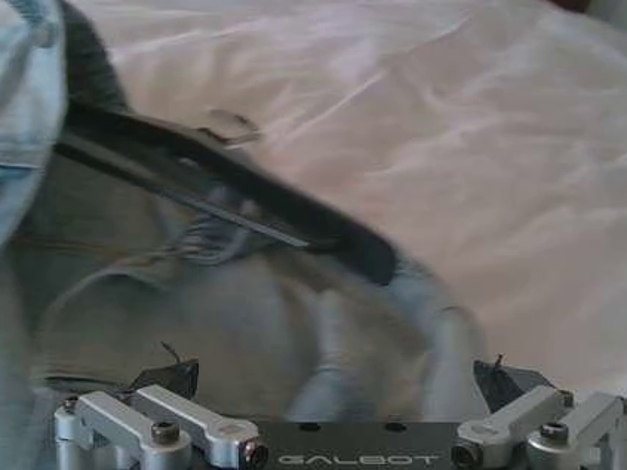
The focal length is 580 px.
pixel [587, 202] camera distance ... 58.5cm
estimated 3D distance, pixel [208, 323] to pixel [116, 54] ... 37.8cm
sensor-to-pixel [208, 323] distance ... 33.7cm
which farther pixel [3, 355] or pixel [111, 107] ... pixel [111, 107]
